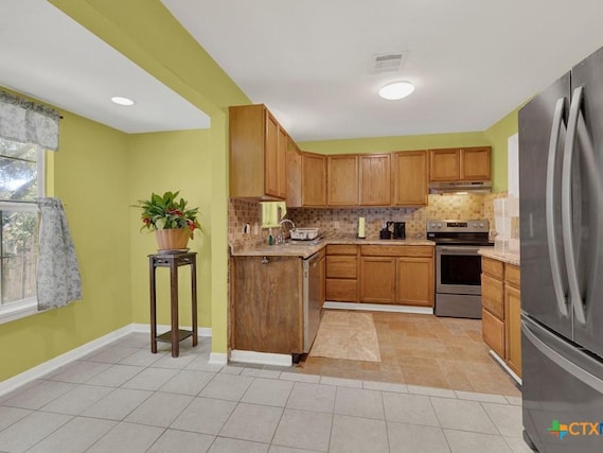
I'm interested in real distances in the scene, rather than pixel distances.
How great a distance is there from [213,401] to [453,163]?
3897 mm

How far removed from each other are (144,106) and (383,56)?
2096 millimetres

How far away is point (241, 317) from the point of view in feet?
8.34

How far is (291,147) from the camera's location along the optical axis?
11.5 ft

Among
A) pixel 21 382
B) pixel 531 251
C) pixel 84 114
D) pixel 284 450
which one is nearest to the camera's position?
pixel 531 251

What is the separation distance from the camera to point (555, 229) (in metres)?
1.01

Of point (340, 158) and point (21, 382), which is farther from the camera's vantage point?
point (340, 158)

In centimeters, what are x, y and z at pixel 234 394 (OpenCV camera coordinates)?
(-47, 119, 205)

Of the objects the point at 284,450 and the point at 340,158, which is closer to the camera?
the point at 284,450

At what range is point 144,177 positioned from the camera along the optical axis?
3.29 metres

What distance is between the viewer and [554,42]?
6.61 feet

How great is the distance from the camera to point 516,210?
2.53 metres

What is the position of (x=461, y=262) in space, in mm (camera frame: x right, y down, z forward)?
(2007, 451, 3575)

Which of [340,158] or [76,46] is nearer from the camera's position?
[76,46]

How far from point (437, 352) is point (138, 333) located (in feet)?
10.4

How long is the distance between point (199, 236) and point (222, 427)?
6.36 feet

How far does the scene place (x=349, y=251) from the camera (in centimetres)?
396

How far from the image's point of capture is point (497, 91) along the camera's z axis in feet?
9.19

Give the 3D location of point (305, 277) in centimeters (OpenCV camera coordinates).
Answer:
(4, 44, 246)

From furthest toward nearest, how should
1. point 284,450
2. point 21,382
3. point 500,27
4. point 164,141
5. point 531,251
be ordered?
point 164,141
point 21,382
point 500,27
point 284,450
point 531,251

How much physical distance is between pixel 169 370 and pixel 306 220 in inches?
113

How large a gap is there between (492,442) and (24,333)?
130 inches

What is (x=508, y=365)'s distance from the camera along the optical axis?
7.22ft
